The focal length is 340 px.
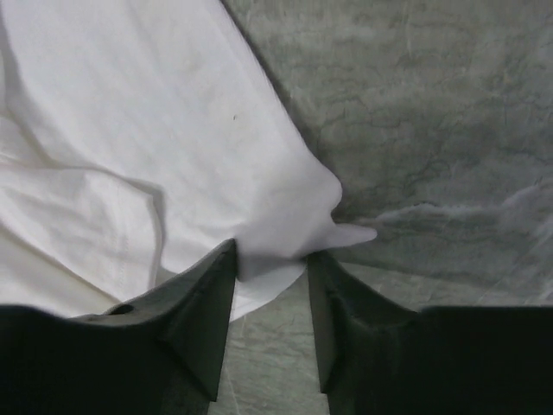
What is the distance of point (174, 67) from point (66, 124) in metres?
0.067

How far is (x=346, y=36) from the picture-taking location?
0.327 feet

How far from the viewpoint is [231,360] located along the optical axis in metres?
0.231

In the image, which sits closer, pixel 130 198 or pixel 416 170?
pixel 416 170

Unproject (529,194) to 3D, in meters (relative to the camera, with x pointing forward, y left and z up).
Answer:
(0.110, -0.080, 0.004)

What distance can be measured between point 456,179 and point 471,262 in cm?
3.8

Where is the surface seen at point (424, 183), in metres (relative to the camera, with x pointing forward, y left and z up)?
(0.119, -0.049, 0.008)

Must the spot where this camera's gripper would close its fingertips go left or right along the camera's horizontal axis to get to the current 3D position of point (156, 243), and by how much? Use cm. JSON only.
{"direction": "left", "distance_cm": 5.8}

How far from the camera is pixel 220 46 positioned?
11.2 centimetres

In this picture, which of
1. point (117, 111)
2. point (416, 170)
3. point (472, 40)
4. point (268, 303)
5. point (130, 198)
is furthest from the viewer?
point (268, 303)

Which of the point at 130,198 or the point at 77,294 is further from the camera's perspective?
the point at 77,294

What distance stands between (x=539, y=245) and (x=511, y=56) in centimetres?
6.8

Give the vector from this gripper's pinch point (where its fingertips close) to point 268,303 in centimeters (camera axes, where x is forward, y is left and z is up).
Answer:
(3.3, 0.3, -3.4)

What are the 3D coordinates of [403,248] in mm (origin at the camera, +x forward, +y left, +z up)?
(137, -48, -17)

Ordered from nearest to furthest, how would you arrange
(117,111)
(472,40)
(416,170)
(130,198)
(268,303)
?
(472,40) < (416,170) < (117,111) < (130,198) < (268,303)

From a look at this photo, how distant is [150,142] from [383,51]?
98mm

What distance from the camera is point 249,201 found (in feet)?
0.472

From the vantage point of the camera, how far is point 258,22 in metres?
0.105

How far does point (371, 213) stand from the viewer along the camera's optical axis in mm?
132

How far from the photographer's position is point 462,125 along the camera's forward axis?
10.4 centimetres

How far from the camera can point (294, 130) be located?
4.78 inches

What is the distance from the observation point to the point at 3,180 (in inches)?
6.48

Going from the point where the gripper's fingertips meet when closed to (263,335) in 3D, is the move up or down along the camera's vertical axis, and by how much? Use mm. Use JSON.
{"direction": "down", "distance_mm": 59}

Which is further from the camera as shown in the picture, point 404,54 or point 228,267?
point 228,267

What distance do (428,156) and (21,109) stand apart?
0.578 feet

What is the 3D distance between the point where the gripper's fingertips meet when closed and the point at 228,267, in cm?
2.8

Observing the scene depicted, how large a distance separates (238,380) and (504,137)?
229 millimetres
